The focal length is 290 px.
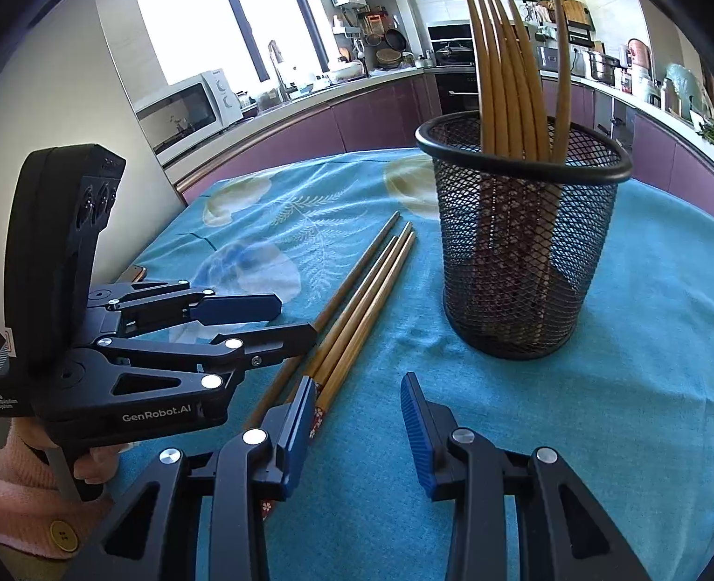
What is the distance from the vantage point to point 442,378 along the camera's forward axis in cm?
12.5

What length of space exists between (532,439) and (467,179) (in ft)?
0.344

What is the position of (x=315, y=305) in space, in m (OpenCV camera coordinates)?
(-0.026, 0.009, 0.184)

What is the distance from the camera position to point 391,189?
0.875 feet

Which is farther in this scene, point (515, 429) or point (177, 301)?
point (177, 301)

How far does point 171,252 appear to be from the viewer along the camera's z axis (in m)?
0.330

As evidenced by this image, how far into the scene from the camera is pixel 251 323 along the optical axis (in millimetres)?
186

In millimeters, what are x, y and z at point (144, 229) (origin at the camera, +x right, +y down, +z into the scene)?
(-405, -127, 429)

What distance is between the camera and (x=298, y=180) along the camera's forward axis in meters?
0.339

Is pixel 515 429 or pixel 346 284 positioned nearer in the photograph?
pixel 515 429

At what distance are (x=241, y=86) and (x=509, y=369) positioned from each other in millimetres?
1841

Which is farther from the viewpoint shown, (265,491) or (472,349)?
(472,349)

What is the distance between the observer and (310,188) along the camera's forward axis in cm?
30.5

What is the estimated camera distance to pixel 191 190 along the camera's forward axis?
586 millimetres

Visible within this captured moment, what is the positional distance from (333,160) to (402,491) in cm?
35.1

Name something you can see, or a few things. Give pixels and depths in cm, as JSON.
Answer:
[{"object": "white microwave", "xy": [188, 111], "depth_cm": 67.1}]

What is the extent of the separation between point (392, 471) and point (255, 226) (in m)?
0.271

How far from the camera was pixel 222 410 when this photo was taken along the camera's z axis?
84 mm
